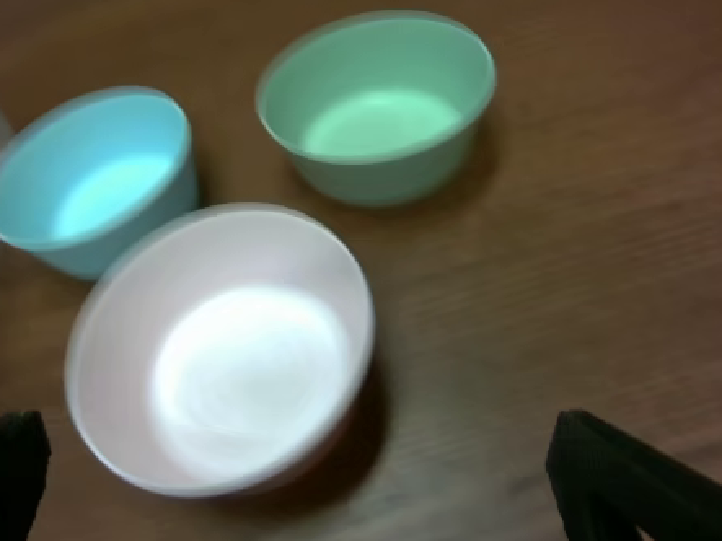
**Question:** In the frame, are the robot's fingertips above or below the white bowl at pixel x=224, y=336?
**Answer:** Below.

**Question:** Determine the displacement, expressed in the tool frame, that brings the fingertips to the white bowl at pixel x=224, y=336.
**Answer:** Left by 0.032 m, then down by 0.069 m, then forward by 0.135 m.

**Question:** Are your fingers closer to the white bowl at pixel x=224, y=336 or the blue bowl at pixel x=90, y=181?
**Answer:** The white bowl.

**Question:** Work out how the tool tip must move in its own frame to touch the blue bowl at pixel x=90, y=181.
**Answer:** Left by 0.130 m, then down by 0.031 m, then forward by 0.254 m.

